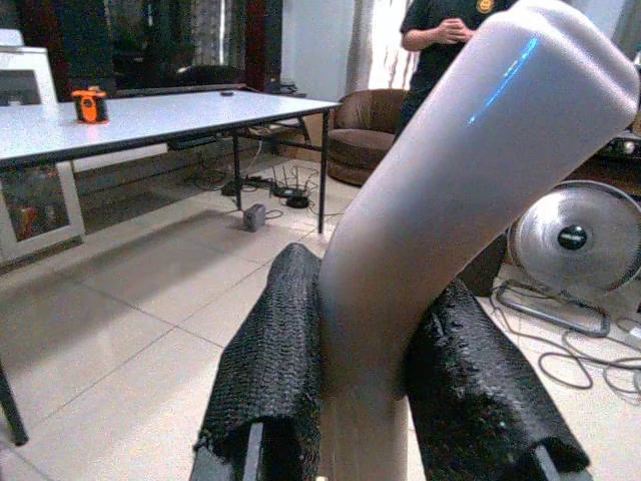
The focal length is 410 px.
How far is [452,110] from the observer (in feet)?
0.206

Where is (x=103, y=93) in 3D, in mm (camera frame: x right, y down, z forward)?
(-581, -387, 1070)

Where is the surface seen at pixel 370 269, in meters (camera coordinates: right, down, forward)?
(0.008, 0.005, 0.069)

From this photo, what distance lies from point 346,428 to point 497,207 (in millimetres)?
53

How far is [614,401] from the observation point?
3.640ft

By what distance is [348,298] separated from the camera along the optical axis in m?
0.073

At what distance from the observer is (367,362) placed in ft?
0.249

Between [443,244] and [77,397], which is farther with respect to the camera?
[77,397]

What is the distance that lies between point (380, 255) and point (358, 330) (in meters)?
0.015

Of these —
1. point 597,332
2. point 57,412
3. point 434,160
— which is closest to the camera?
point 434,160

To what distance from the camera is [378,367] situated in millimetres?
76

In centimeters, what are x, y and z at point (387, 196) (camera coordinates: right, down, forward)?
(1.1, -0.7, 6.7)

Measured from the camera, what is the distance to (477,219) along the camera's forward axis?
0.064 m

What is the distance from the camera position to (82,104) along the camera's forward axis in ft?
3.432

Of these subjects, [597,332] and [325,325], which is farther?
[597,332]

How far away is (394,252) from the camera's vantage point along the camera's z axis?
0.066 metres

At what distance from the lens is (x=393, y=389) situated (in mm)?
80

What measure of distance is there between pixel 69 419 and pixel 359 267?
1.157 metres

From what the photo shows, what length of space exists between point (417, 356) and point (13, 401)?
111.4 cm

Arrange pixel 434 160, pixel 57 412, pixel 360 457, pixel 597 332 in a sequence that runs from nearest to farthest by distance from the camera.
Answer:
pixel 434 160 → pixel 360 457 → pixel 57 412 → pixel 597 332
